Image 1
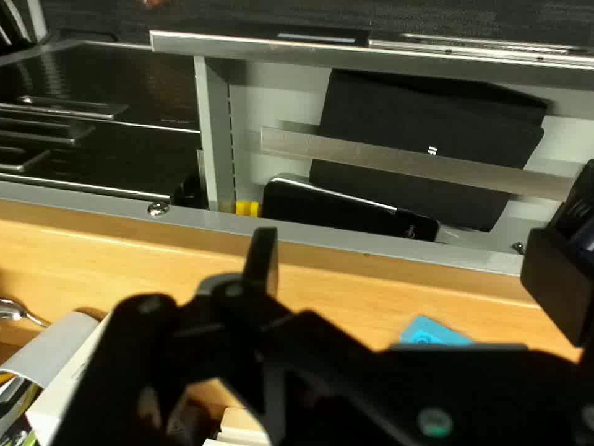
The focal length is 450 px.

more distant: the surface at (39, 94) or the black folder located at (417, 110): The surface at (39, 94)
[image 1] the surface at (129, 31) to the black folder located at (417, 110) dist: 121.9 cm
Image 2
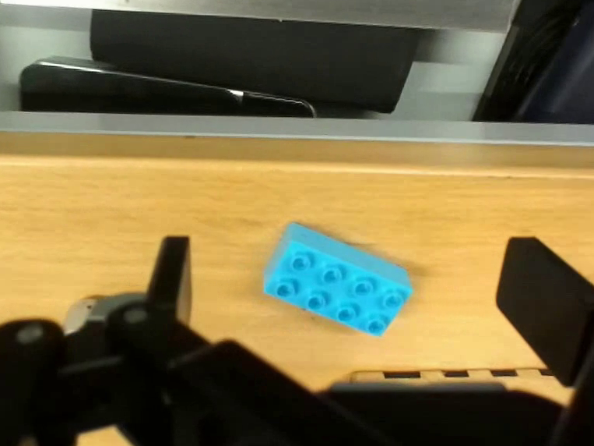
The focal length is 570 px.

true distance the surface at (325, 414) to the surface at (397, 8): 30.8 cm
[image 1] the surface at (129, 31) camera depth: 137.0 cm
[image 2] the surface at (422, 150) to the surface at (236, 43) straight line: 14.3 cm
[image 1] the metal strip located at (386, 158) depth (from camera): 44.8 cm
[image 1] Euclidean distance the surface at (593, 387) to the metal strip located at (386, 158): 39.0 cm
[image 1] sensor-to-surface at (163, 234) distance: 44.5 cm
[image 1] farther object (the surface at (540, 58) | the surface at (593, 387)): The surface at (540, 58)
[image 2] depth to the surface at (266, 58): 36.6 cm
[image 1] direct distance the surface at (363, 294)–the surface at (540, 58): 25.4 cm
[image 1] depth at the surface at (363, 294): 39.9 cm
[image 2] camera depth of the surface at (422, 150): 29.3 cm
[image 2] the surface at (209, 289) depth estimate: 30.0 cm
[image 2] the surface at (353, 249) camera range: 29.1 cm
